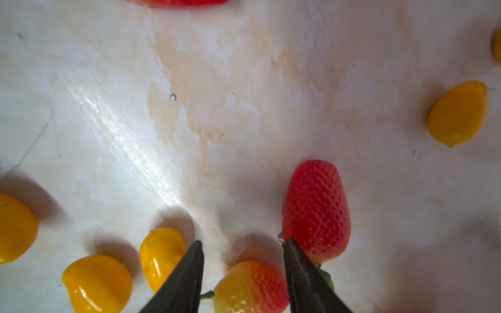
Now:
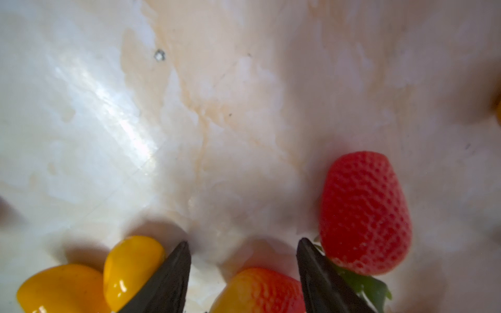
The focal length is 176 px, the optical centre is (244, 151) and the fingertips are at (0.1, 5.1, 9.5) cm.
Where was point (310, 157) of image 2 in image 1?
[285, 165]
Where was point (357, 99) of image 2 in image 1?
[316, 120]
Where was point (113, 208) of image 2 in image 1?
[135, 208]
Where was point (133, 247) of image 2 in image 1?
[160, 235]
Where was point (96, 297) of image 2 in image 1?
[120, 279]
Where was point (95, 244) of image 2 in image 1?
[119, 239]
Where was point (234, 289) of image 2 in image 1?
[235, 277]
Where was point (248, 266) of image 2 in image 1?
[245, 258]
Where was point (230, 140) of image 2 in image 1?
[223, 154]
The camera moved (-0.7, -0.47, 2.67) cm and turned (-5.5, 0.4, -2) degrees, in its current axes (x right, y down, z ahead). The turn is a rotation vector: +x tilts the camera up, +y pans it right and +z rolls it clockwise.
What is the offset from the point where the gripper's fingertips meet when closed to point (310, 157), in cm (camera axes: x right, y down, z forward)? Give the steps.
Same point in image 1: (285, 165)
Lens distortion: small
Corrected for the turn = (285, 165) rotated by (5.5, -0.4, 2) degrees = (283, 149)
Shift in x = 283 − 310 = -27 px
Pixels from centre = 283 − 244 = 39 px
Depth = (focal length × move right − pixels from centre × move ahead) ÷ shift = (176 × (-0.7) − 39 × 2.67) ÷ (-27) = (-123.2 − 104.13) ÷ (-27) = -227.33 ÷ (-27) = 8.4 cm
Right of the camera = (x − centre x) × depth ÷ focal length = (310 − 244) × 8.4 ÷ 176 = 3.1 cm
Down from the camera = (y − centre y) × depth ÷ focal length = (157 − 151) × 8.4 ÷ 176 = 0.3 cm
Offset = (right, down, depth) − fingertips = (3.1, 0.3, 8.4) − (0.1, 5.1, 9.5) = (3.0, -4.8, -1.1) cm
Between the fingers? no
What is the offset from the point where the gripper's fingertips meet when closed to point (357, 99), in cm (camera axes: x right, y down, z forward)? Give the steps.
Same point in image 1: (316, 120)
Lens distortion: small
Corrected for the turn = (316, 120) rotated by (5.5, -0.4, 2) degrees = (317, 105)
Shift in x = 317 − 357 = -40 px
Pixels from centre = 317 − 244 = 73 px
Depth = (focal length × move right − pixels from centre × move ahead) ÷ shift = (176 × (-0.7) − 73 × 2.67) ÷ (-40) = (-123.2 − 194.91) ÷ (-40) = -318.11 ÷ (-40) = 8.0 cm
Right of the camera ≈ 5.2 cm
Down from the camera ≈ -2.2 cm
Offset = (right, down, depth) − fingertips = (5.2, -2.2, 8.0) − (0.1, 5.1, 9.5) = (5.1, -7.3, -1.5) cm
Between the fingers? no
